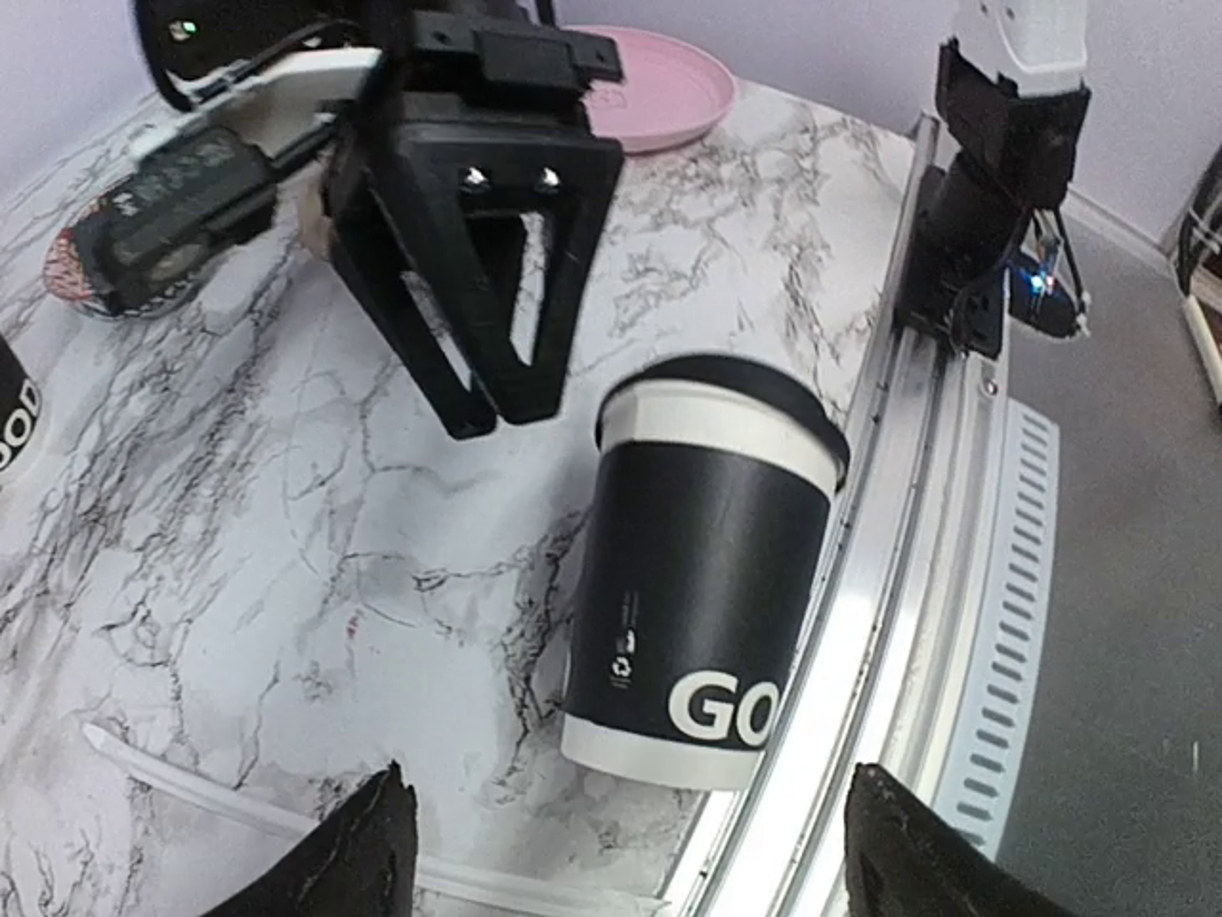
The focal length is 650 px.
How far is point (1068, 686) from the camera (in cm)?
23.7
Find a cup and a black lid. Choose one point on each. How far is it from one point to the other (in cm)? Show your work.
Cup: pixel (722, 467), depth ≈ 17.2 cm
Black lid: pixel (757, 381), depth ≈ 18.1 cm
Offset across the image ≈ 2.7 cm
Depth offset = 18.1 - 17.2 = 0.9 cm
Distance = sqrt(offset across the image^2 + depth offset^2) = sqrt(2.7^2 + 0.9^2) = 2.8 cm
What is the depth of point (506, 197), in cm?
15.4
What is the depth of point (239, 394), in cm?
27.9
